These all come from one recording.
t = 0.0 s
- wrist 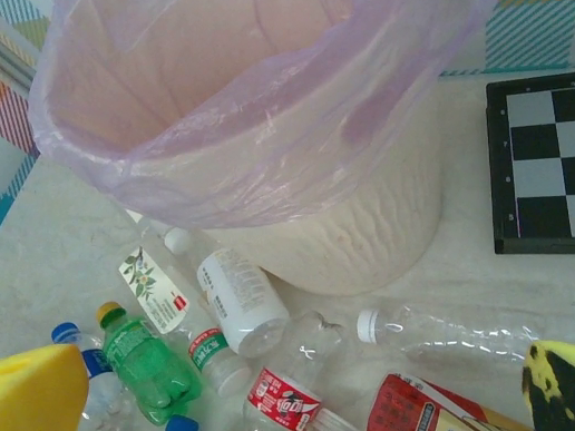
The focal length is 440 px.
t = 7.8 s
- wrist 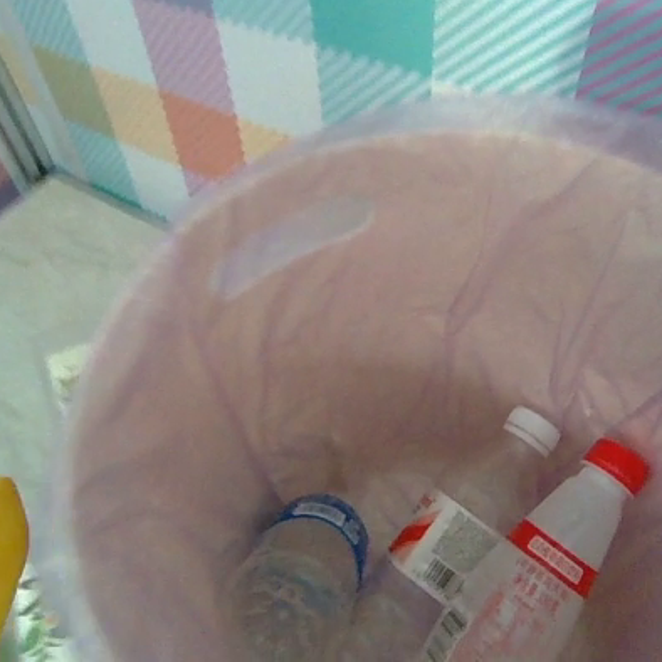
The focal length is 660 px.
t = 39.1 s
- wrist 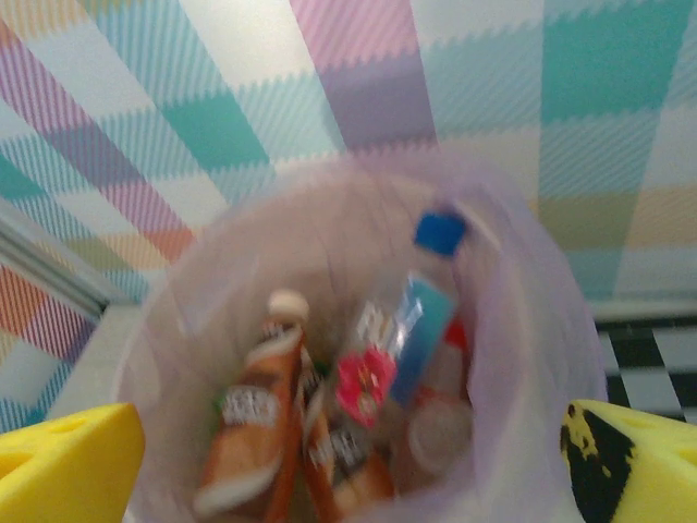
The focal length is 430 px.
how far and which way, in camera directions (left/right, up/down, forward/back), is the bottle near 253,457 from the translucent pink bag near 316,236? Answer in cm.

3.1cm left, then 14.1cm down, then 11.2cm back

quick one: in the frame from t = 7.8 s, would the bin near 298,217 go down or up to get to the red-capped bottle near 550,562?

Down

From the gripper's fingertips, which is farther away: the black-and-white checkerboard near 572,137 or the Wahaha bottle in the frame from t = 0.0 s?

The black-and-white checkerboard

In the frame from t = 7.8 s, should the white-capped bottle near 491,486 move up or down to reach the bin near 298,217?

Up

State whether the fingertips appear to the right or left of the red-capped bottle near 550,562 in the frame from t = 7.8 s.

Left

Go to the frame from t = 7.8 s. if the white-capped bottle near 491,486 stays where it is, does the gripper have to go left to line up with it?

Nope

